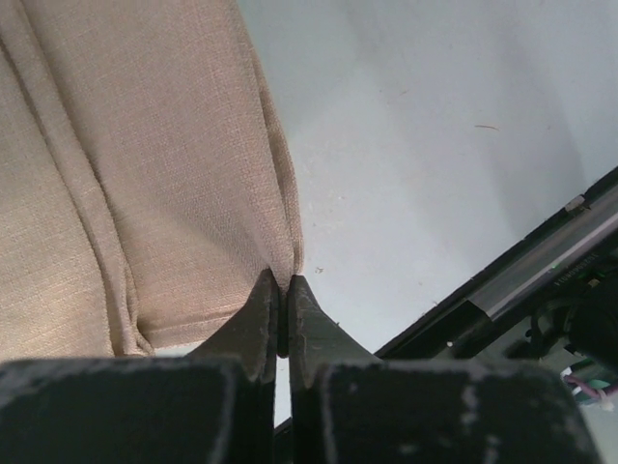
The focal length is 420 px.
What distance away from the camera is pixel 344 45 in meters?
0.189

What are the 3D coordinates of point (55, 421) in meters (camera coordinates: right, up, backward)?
(-0.019, -0.014, -0.030)

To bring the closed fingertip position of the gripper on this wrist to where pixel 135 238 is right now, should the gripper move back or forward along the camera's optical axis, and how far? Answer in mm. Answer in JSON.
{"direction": "forward", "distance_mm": 33}

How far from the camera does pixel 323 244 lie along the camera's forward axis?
220mm

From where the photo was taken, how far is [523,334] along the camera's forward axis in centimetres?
27.4

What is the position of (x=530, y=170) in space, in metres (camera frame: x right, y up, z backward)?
(0.128, 0.036, -0.245)

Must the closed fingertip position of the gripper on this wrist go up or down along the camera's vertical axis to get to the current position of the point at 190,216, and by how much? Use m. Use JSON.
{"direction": "up", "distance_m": 0.025}

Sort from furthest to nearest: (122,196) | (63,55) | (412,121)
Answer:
(412,121) → (122,196) → (63,55)

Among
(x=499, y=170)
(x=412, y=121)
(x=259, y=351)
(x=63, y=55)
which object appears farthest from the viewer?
(x=499, y=170)

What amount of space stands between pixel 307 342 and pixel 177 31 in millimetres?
128

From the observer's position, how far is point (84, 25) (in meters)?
0.153

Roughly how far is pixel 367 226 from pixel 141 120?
4.84 inches

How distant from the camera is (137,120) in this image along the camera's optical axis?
0.165m

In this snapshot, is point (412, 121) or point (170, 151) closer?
point (170, 151)

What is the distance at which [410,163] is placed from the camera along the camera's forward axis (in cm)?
21.9

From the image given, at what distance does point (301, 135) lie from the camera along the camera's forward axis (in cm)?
19.6

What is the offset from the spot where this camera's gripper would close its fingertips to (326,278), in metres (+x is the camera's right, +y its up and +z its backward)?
(0.017, -0.007, -0.079)

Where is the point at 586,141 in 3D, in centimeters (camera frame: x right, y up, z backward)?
(16.4, 5.3, -25.1)

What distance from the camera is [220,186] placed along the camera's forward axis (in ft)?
0.547

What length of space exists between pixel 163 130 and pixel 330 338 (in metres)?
0.119

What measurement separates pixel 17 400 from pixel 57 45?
166mm

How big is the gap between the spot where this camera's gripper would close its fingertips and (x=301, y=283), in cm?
2.1

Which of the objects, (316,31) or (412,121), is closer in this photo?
(316,31)

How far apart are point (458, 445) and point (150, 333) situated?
0.193 meters

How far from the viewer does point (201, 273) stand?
0.186m

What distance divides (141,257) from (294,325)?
0.117 m

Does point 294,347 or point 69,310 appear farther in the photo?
point 69,310
